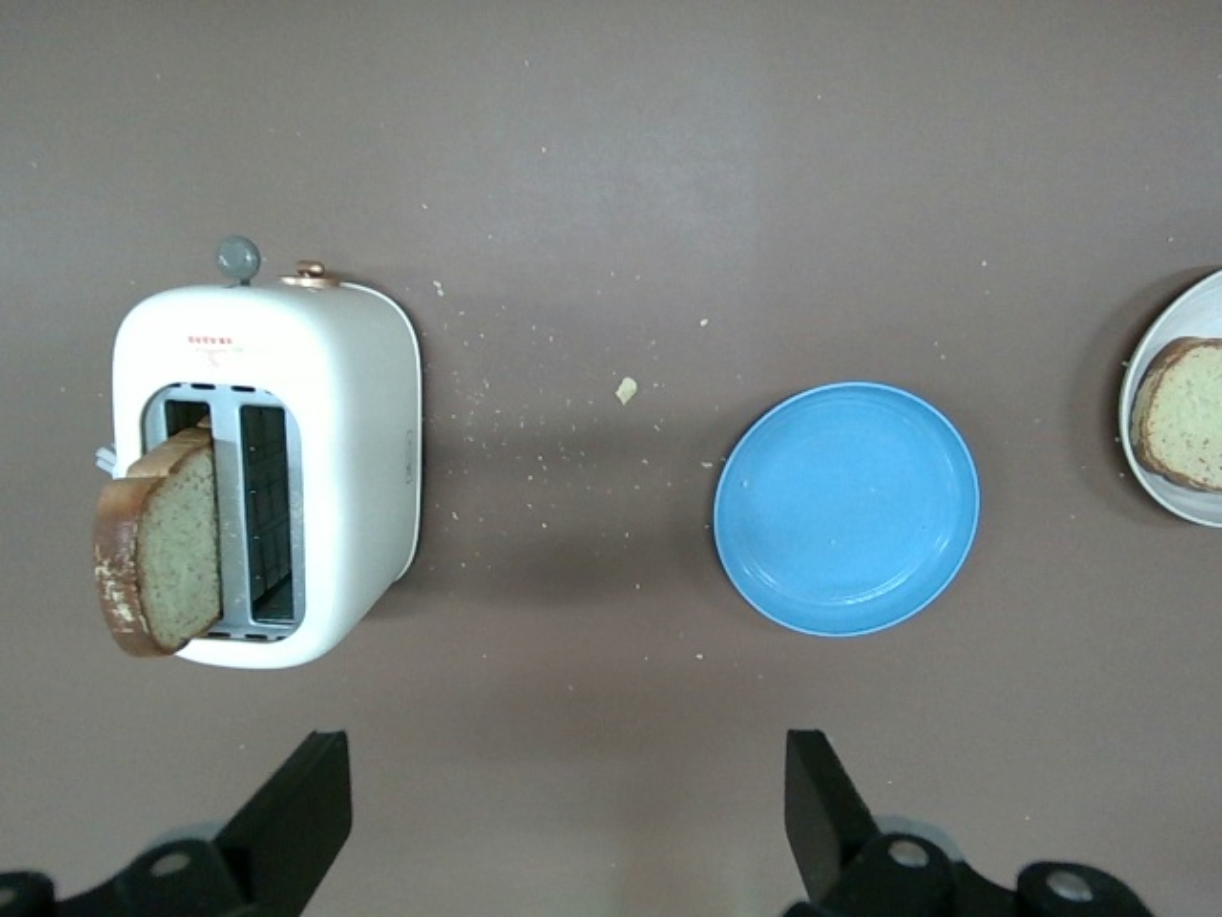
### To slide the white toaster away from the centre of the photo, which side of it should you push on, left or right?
Right.

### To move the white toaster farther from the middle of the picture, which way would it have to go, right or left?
Left.

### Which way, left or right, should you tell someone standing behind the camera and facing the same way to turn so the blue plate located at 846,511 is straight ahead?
Right.

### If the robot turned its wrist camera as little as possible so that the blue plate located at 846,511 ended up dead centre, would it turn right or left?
Right.

